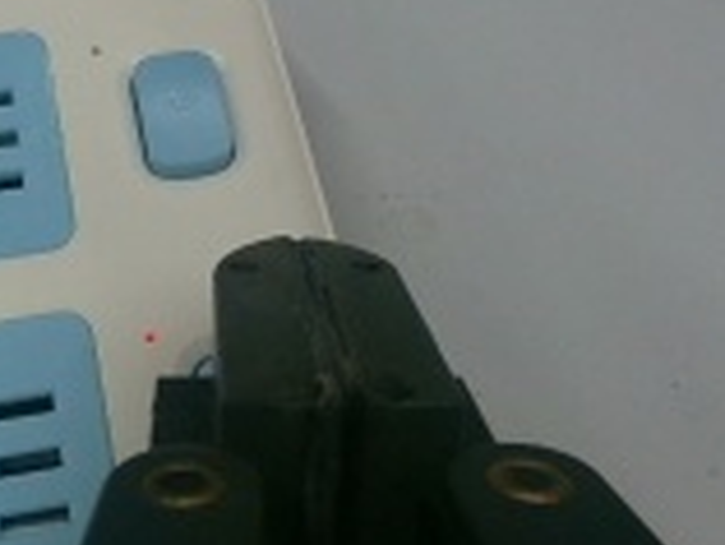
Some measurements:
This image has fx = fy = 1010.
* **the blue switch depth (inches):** 4.9
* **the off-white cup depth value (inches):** not in frame
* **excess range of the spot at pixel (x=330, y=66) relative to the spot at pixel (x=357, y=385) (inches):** 3.6
